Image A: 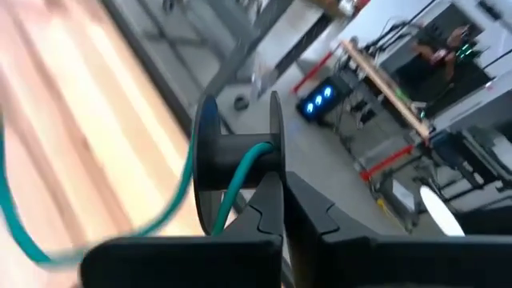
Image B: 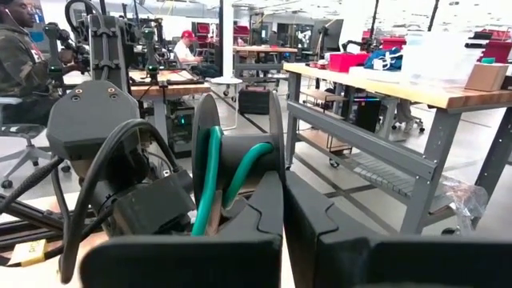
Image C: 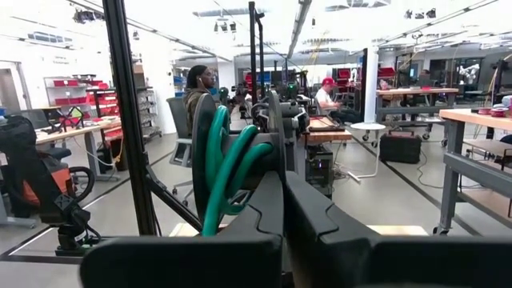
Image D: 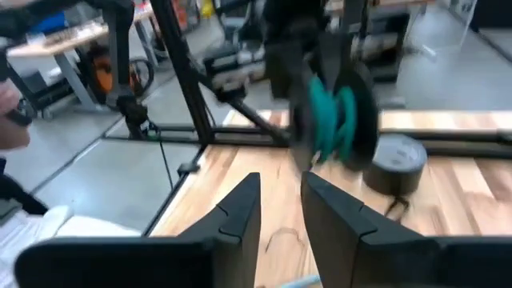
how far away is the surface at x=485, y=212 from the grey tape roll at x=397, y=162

0.16m

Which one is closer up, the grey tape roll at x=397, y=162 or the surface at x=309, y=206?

the surface at x=309, y=206

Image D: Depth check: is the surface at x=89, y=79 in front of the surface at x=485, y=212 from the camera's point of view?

no

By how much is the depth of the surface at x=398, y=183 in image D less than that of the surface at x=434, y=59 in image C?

4.32m

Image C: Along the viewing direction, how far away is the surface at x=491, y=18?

4.31m

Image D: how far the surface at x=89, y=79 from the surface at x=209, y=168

2.98m

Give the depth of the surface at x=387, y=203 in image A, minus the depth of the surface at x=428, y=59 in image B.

1.79m

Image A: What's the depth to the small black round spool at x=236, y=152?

0.12m

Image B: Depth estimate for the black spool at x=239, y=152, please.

0.13m

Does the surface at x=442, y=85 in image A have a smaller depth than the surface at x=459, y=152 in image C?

no

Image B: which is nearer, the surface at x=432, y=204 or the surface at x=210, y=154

the surface at x=210, y=154

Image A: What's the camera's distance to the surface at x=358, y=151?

3.18m

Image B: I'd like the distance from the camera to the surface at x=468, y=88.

1.06m

